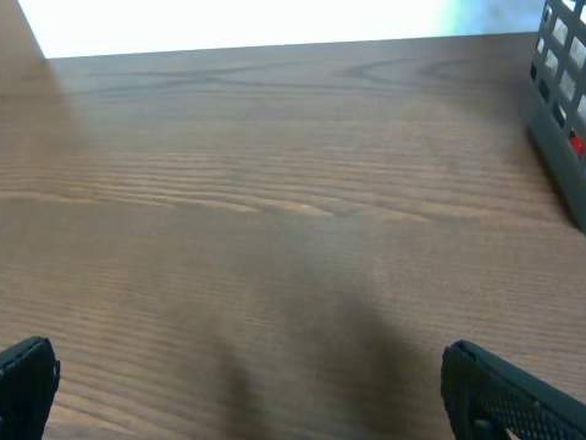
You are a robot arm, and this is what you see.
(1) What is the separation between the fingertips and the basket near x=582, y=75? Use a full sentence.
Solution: The basket lies roughly 29.5 centimetres from the fingertips.
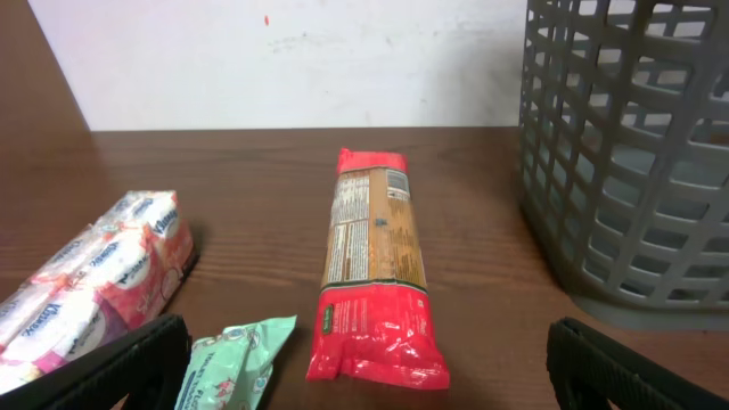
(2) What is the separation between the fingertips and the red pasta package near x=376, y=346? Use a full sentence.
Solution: The red pasta package lies roughly 16.1 centimetres from the fingertips.
